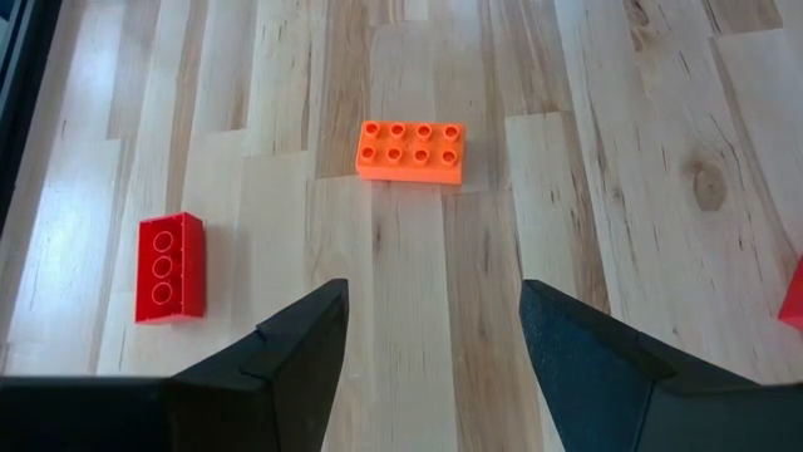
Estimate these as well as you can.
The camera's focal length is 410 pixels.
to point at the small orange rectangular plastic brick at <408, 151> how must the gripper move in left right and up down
Left 8 mm; up 16 mm
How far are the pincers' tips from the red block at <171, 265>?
Around 207 mm
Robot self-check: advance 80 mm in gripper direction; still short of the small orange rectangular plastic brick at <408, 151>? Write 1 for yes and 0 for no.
1
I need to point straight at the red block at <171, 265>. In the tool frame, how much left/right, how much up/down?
Left 154 mm; down 50 mm
